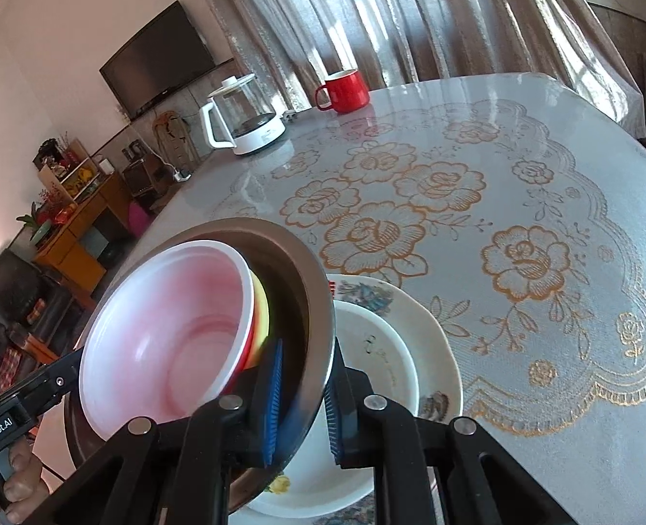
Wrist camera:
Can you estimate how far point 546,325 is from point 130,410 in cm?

27.9 cm

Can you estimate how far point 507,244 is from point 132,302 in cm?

30.0 cm

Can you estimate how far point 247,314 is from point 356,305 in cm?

10.6 cm

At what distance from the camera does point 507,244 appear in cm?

23.5 cm

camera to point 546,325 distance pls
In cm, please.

17.3 cm

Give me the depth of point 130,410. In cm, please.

12.2 cm

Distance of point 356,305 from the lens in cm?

20.3 cm

